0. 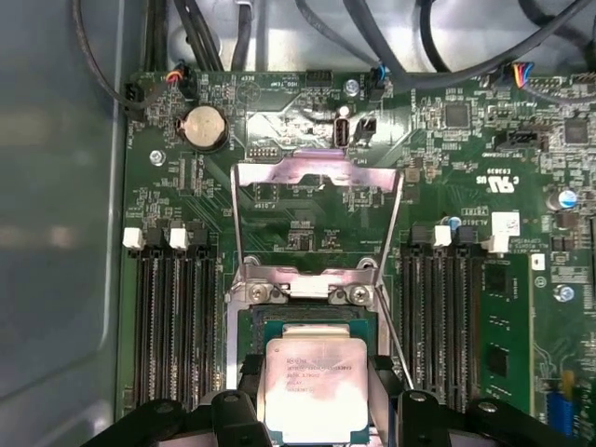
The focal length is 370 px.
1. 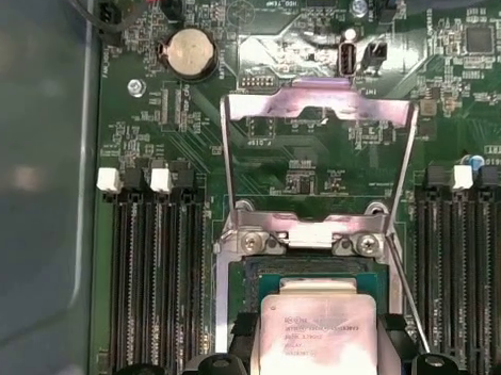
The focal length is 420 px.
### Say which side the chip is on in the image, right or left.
right

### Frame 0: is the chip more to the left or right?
right

